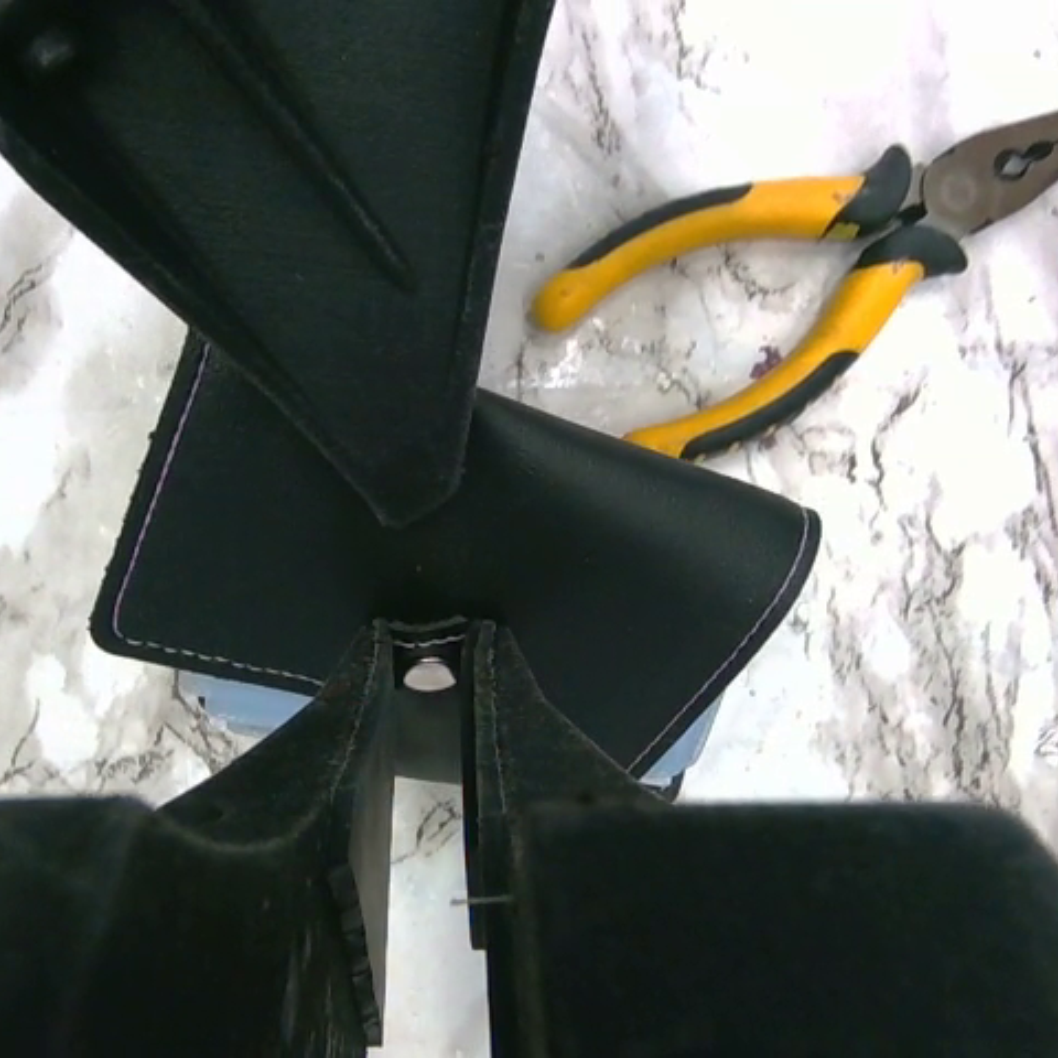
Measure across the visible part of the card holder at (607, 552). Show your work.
Actual size ≈ 10.5 cm
Edges: (138, 485), (771, 634)
Size in pixels = sqrt((771 - 138)^2 + (634 - 485)^2) = 650 px
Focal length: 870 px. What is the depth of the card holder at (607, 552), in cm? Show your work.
Distance from the camera = focal length * actual size / size in pixels = 870 * 10.5 / 650 = 14.1 cm
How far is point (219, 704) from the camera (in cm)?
15.3
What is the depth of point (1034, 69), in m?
0.217
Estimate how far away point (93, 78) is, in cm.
8.7
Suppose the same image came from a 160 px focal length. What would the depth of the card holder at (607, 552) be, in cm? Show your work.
Distance from the camera = focal length * actual size / size in pixels = 160 * 10.5 / 650 = 2.6 cm
